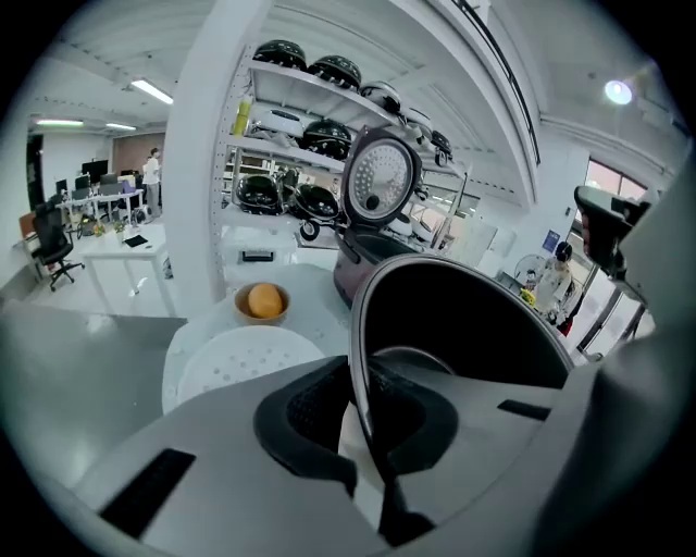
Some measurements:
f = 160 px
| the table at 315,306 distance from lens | 0.436 metres |
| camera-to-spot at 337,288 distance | 0.441 metres |
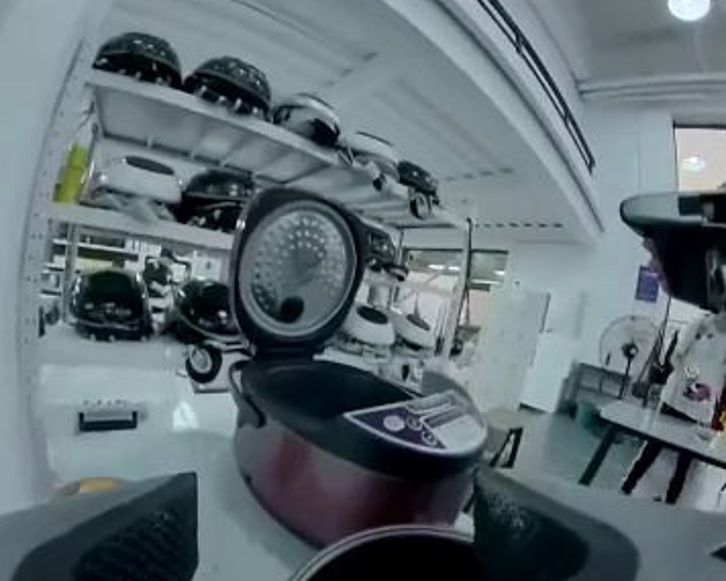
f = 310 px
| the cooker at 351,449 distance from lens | 0.253 metres |
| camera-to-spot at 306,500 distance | 0.272 metres |
